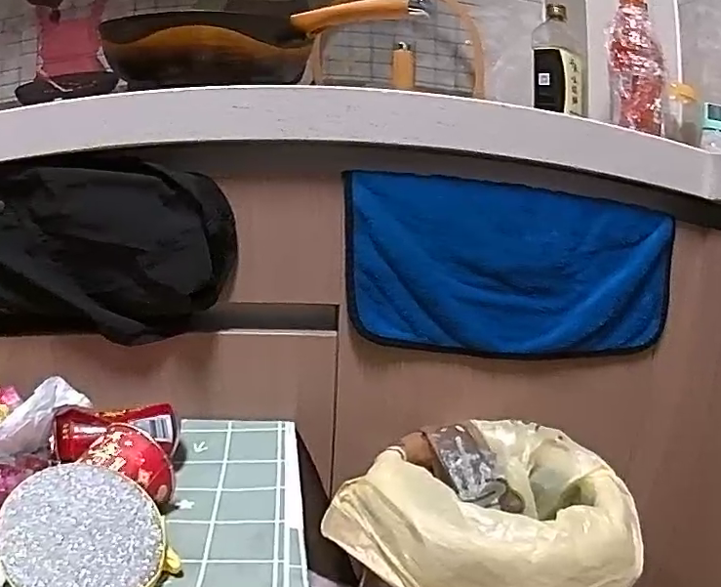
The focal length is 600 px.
Query: Find a yellow bag and give the pixel.
Result: (493, 564)
Query: Locate a blue towel and estimate the distance from the camera (cm).
Result: (506, 272), 58.7 centimeters
Query: Which is farther from the spot the photo was taken from, the surface at (46, 360) or the surface at (651, 517)? Use a full sentence.
Result: Of the two, the surface at (46, 360) and the surface at (651, 517), the farther is the surface at (651, 517).
Query: Estimate depth: the surface at (524, 148). Use a full sentence.
Result: From the viewpoint of this photo, the surface at (524, 148) is 55.4 centimeters away.
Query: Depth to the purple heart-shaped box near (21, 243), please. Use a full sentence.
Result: There isn't a purple heart-shaped box in this view.
